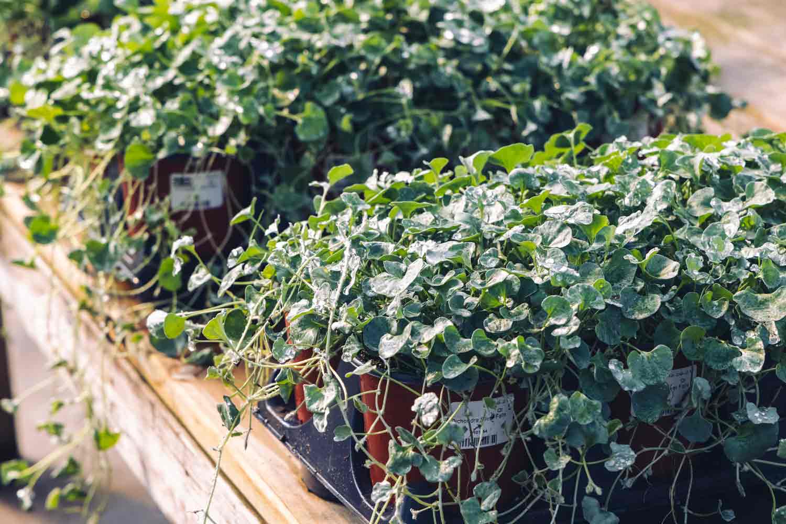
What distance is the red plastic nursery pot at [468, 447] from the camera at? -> 75 centimetres
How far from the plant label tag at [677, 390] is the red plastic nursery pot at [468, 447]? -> 14 centimetres
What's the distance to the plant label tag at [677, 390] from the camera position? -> 77 centimetres
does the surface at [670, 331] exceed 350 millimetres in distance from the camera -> Yes
